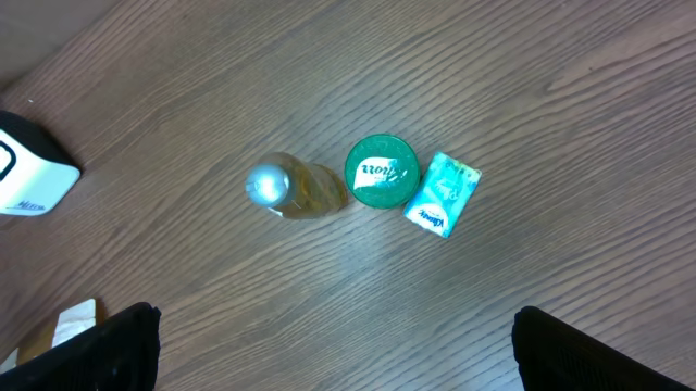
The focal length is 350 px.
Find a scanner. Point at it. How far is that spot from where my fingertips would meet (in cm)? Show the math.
Where the fingertips would meet: at (344, 323), depth ≈ 9.5 cm
Scanner: at (26, 168), depth ≈ 40.0 cm
Ahead = object depth - fingertip depth = 40.0 - 9.5 = 30.5 cm
Right of the fingertips ≈ -36.5 cm
Down from the fingertips ≈ -6.4 cm
Straight-line distance = √(ahead² + right² + down²) = √(30.5² + (-36.5)² + (-6.4)²) = 48.0 cm
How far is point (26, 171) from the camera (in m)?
0.401
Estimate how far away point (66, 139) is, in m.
0.462
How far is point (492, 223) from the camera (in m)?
0.365
